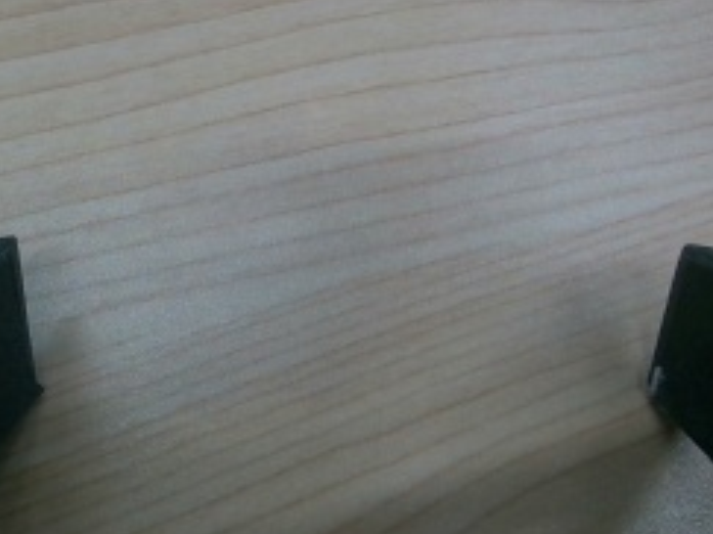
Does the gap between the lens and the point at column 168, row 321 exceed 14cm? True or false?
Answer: False
